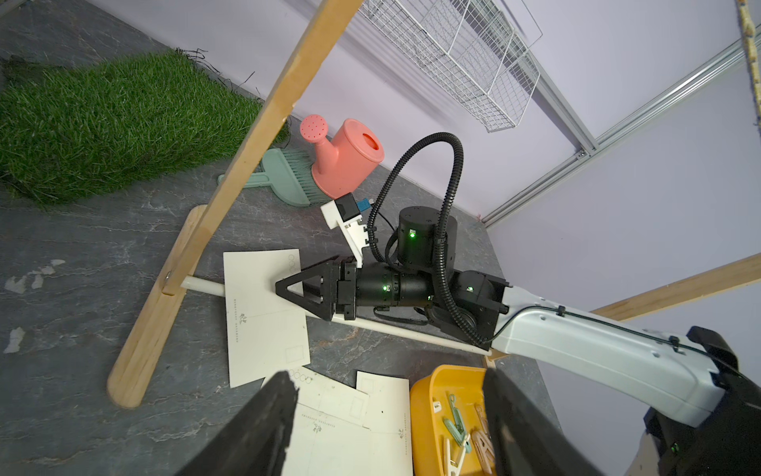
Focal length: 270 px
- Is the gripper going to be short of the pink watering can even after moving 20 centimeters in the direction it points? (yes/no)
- Yes.
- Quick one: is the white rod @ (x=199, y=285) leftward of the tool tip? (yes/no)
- Yes.
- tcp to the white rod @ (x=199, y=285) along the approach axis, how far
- 18.4 centimeters.
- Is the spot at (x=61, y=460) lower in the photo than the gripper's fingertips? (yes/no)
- Yes.
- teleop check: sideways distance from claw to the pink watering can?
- Left by 5.9 centimeters.
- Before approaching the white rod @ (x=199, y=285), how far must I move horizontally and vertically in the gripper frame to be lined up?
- Left by 20.9 centimeters; down by 9.7 centimeters.
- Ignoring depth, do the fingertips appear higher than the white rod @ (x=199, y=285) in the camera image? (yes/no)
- No.
